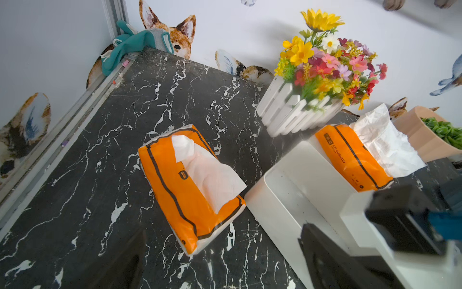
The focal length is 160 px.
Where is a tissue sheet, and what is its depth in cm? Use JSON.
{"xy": [384, 141], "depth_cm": 32.8}
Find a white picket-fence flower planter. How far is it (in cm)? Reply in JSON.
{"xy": [284, 116], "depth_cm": 35.0}
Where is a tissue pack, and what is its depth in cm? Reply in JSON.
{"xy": [196, 225], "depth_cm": 21.2}
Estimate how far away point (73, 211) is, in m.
0.224
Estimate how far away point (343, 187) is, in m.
0.288
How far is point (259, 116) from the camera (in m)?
0.430
